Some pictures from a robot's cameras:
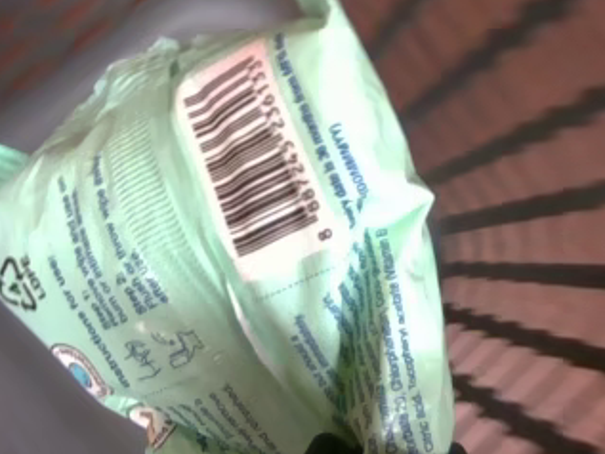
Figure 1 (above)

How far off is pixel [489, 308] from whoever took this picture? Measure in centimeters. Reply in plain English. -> About 29.9 centimetres from the camera.
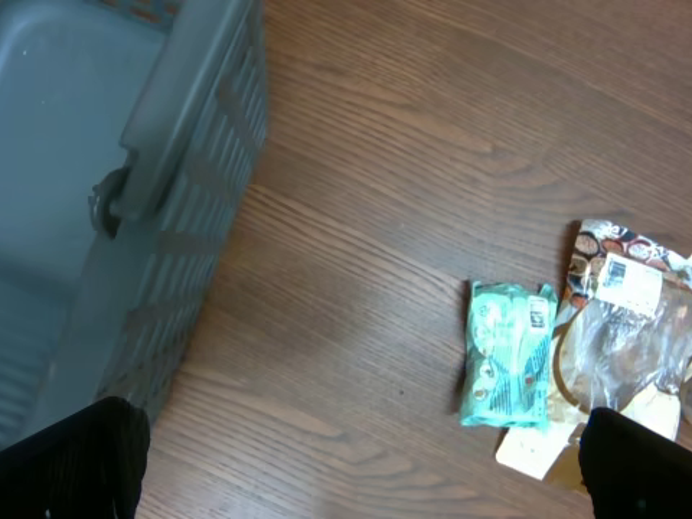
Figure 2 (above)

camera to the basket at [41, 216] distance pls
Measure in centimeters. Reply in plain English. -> Roughly 38.3 centimetres.
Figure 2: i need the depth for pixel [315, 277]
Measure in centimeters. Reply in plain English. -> Around 40.8 centimetres.
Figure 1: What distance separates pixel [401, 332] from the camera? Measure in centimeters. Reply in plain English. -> Depth: 8.0 centimetres.
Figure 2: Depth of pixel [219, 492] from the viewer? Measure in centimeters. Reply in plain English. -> 40.4 centimetres from the camera.
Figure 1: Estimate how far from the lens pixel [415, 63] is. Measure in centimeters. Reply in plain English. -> Roughly 27.3 centimetres from the viewpoint.
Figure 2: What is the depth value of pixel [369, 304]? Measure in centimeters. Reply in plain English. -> Pixel [369, 304] sits about 40.8 centimetres away.
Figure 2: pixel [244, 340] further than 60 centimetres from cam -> no
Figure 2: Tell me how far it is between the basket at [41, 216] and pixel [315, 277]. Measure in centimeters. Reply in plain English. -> Around 22.7 centimetres, point to point.
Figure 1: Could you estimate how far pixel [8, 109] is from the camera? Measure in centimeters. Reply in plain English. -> That's 33.4 centimetres.
